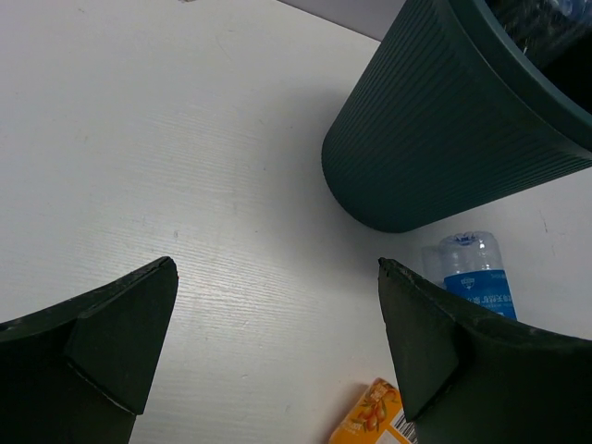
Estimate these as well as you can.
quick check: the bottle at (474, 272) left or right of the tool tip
right

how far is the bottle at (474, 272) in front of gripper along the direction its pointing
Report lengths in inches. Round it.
5

